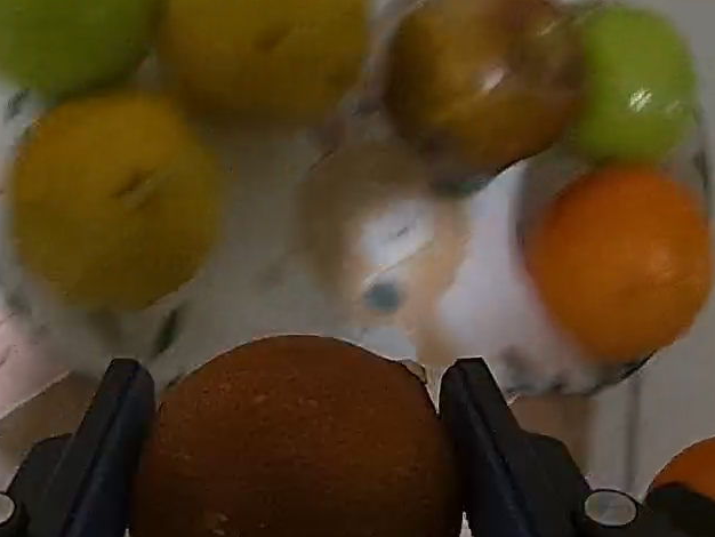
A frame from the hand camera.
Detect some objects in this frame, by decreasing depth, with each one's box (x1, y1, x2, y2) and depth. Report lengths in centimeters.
- green fruit: [570, 2, 698, 163], 21.3 cm
- yellow fruit: [9, 91, 220, 311], 15.8 cm

